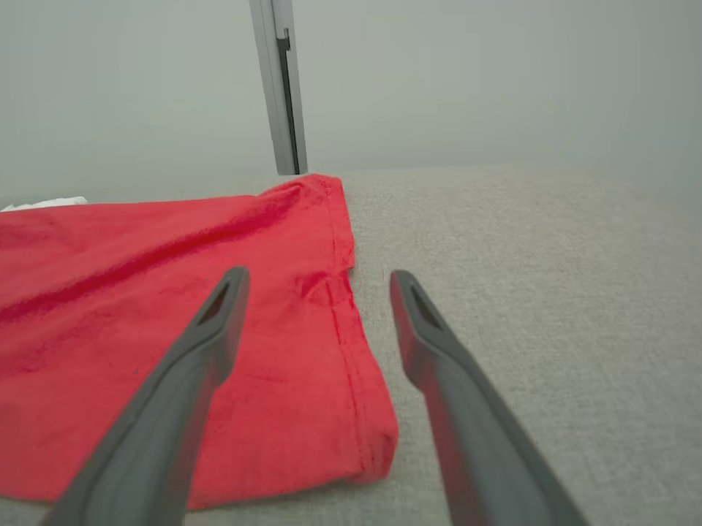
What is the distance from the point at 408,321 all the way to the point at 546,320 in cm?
16.2

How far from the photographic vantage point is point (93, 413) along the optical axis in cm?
16.0

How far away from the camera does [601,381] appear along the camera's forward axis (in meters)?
0.18

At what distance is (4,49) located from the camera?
0.57 metres

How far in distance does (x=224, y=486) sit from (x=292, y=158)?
64.5 cm

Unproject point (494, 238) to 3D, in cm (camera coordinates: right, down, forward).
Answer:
(11.2, -1.9, 28.6)

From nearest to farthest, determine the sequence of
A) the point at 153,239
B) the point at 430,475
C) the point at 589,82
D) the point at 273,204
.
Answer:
the point at 430,475
the point at 153,239
the point at 273,204
the point at 589,82

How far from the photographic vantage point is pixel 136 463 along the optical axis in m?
0.05

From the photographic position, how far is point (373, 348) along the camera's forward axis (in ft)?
0.65

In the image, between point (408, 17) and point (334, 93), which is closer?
point (408, 17)

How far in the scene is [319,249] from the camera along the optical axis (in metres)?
0.27

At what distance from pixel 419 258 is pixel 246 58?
531mm

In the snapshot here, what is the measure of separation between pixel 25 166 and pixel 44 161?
5.3 centimetres

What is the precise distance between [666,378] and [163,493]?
230 mm

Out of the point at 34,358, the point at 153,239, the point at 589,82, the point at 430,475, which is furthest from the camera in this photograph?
the point at 589,82

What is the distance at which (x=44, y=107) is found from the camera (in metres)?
0.63

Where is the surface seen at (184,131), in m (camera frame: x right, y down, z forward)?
(-0.322, -0.255, 0.662)

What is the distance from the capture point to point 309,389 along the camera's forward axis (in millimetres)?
169

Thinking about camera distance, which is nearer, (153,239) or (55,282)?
(55,282)

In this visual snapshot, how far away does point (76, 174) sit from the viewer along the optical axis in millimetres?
712

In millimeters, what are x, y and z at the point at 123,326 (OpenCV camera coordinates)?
(-134, 37, 200)

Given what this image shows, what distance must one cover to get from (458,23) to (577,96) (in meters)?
0.25

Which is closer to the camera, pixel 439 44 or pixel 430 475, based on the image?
pixel 430 475
